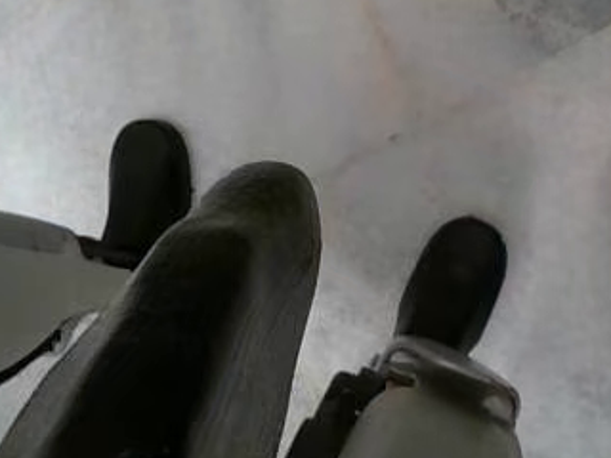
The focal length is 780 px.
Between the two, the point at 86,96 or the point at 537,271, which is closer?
the point at 537,271

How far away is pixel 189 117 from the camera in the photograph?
0.677 meters

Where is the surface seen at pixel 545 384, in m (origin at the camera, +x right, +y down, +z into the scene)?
(0.199, 0.129, 0.637)

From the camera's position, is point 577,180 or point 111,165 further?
point 111,165

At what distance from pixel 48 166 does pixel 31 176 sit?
0.75 inches

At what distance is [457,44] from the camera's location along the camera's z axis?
2.018 ft

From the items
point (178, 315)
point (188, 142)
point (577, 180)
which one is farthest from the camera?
point (188, 142)

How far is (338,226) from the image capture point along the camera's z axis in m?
0.660

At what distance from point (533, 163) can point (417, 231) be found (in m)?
0.113

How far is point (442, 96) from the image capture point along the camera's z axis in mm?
626

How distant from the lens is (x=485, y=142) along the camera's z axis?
2.045 ft

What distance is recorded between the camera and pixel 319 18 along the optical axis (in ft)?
2.101

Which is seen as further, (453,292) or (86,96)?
(86,96)

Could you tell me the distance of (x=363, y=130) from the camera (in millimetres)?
646

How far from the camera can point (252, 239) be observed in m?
0.077

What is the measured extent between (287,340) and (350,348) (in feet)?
1.946

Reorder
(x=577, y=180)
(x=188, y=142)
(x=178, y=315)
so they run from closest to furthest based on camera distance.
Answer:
(x=178, y=315)
(x=577, y=180)
(x=188, y=142)

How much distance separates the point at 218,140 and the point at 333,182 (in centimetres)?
10.5

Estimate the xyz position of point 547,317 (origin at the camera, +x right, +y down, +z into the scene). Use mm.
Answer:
(200, 74, 629)

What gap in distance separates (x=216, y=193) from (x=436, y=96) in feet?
1.835

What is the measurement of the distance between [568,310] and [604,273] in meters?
0.042

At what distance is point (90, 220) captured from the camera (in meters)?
0.716

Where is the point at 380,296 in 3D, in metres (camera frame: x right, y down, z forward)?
(0.065, 0.057, 0.663)
